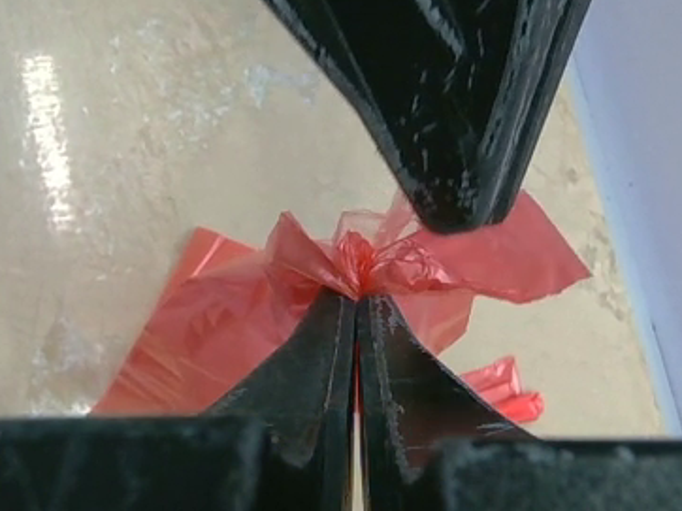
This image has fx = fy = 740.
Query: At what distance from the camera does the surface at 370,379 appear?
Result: Around 9.4 cm.
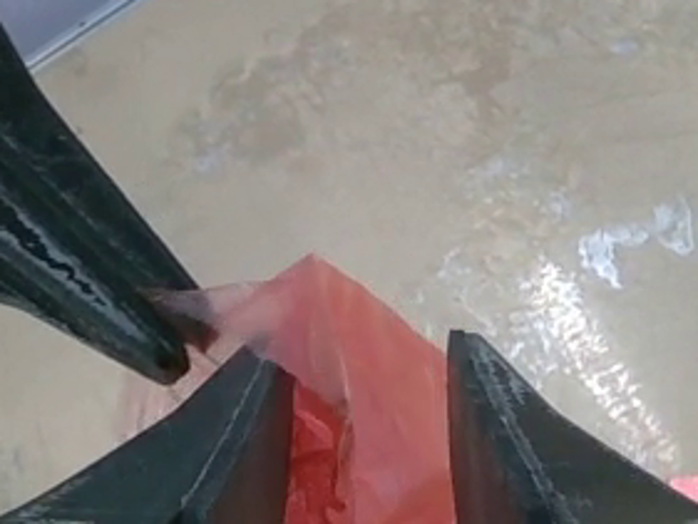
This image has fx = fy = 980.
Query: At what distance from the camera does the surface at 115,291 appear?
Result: Around 13.2 cm.
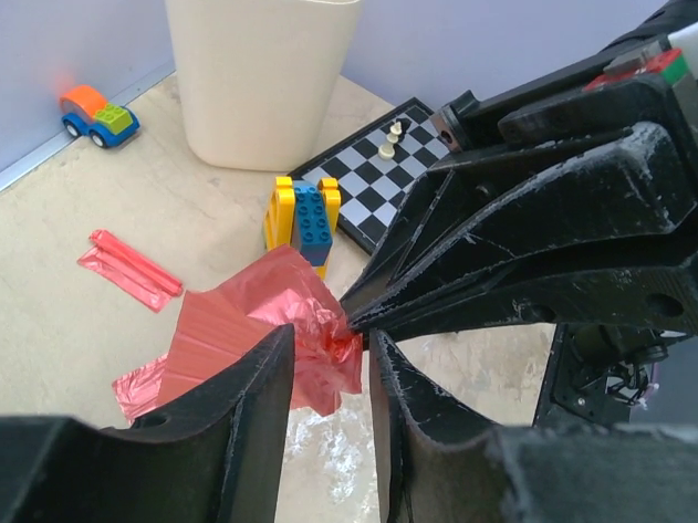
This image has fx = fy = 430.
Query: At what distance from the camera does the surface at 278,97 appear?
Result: Around 50.8 cm.
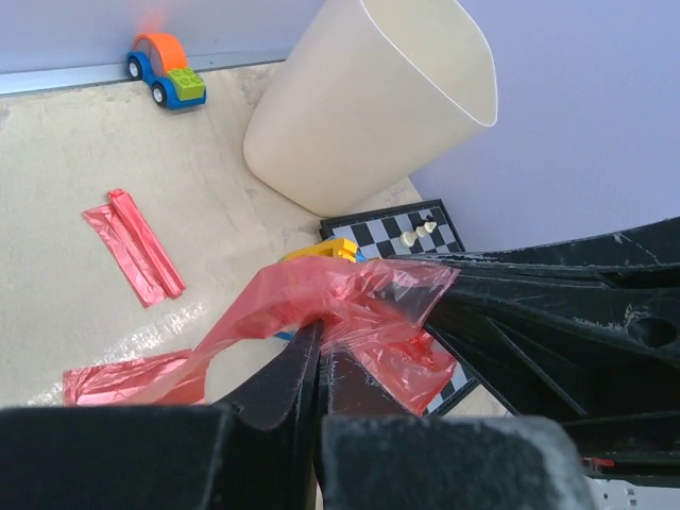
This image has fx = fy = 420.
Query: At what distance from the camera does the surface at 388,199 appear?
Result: Around 72.1 cm.
